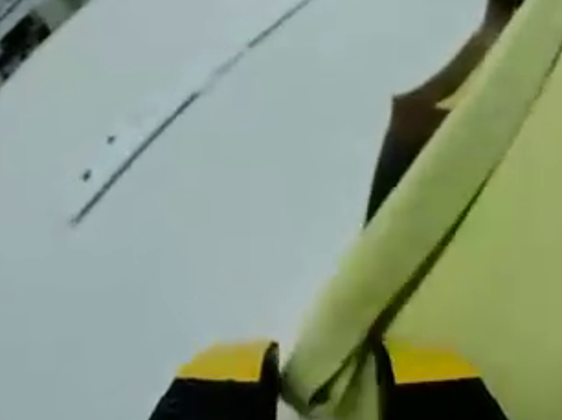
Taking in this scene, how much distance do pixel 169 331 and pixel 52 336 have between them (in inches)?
3.85

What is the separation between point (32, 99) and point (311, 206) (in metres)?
0.482

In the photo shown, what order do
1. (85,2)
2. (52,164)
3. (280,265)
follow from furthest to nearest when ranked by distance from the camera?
(85,2) → (52,164) → (280,265)

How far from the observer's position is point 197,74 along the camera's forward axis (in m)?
0.281

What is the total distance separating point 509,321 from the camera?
112 mm

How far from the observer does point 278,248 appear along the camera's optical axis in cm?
17.3

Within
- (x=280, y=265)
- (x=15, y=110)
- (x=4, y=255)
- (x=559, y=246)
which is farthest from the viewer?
(x=15, y=110)

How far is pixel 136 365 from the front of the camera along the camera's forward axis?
6.69 inches

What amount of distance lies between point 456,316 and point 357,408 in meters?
0.047

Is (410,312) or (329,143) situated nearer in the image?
(410,312)

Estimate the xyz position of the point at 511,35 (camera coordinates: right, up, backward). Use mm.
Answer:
(109, 82, -148)

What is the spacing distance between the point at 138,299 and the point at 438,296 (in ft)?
0.473

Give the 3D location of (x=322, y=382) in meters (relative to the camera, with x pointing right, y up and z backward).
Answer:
(0.012, -0.054, -0.112)

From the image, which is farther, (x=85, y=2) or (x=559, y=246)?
(x=85, y=2)

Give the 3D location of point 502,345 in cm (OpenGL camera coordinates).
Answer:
(7.2, -4.7, -10.9)

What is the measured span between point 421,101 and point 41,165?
13.14 inches

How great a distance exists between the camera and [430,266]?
13.5 centimetres

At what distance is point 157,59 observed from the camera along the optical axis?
329 millimetres

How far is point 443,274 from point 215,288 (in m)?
0.099

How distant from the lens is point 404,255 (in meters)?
0.129

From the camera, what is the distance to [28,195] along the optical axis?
1.000 feet

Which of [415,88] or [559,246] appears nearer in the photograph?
[559,246]

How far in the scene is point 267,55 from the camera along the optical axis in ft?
0.852
